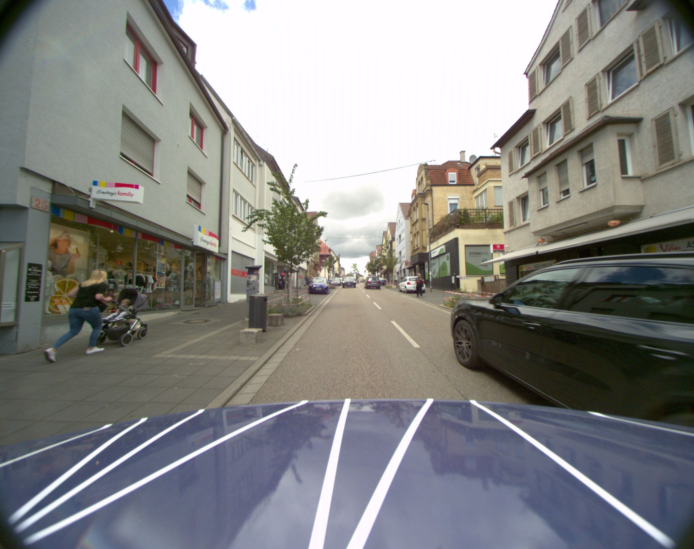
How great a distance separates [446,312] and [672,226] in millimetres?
6862

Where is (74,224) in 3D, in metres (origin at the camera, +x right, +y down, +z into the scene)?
(-6.29, -1.21, 5.60)

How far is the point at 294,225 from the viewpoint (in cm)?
1097

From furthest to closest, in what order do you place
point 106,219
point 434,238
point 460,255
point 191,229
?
point 434,238
point 460,255
point 191,229
point 106,219

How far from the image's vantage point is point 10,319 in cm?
449

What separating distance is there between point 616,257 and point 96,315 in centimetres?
1443

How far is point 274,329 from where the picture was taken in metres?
7.47

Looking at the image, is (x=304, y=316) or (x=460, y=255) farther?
(x=460, y=255)

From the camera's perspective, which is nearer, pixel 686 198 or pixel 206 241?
pixel 686 198

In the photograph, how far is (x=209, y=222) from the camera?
12009 millimetres

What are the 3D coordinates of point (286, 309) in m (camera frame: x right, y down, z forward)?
(-2.46, 1.29, 9.72)

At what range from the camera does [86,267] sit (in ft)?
23.2

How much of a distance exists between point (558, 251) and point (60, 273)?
15.1 metres

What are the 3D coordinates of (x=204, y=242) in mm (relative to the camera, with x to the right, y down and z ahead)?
(-6086, -1468, 10277)

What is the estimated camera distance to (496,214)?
20.6 meters

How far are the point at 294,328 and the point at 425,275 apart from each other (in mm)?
26059

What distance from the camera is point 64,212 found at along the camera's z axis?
17.1ft

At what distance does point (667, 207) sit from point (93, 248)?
16874 millimetres

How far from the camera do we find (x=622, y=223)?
26.4ft

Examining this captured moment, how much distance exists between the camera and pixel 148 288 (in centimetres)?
804

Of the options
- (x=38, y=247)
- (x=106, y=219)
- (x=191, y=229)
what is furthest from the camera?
(x=191, y=229)

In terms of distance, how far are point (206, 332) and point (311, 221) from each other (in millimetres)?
5922

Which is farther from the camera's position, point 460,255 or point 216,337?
point 460,255
